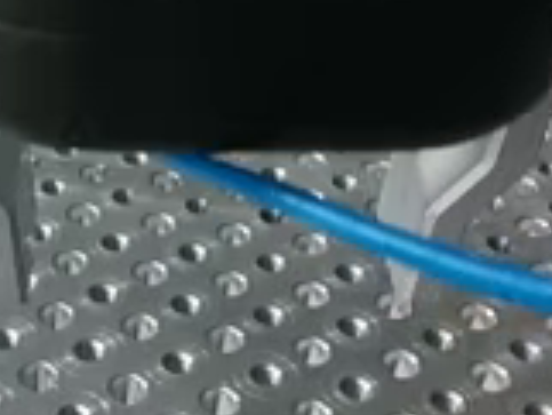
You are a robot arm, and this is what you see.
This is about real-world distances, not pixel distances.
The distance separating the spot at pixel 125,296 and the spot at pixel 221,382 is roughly 3 centimeters.
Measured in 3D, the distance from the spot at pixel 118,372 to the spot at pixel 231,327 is 3 centimeters.
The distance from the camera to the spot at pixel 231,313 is 25 centimeters.
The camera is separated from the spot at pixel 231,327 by 24 centimeters.
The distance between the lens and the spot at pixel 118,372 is 23 centimeters.
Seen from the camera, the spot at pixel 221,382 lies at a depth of 23 centimeters.
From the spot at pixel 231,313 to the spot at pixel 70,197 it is 6 centimeters.
